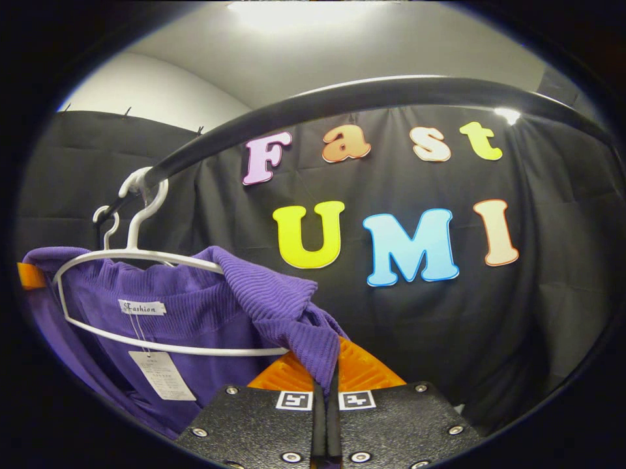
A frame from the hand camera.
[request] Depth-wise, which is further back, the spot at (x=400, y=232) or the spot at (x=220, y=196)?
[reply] the spot at (x=220, y=196)
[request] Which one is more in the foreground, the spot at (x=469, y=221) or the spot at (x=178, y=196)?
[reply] the spot at (x=469, y=221)
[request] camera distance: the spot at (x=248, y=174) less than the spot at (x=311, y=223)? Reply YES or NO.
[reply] NO
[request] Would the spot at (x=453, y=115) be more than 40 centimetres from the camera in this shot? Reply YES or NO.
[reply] YES
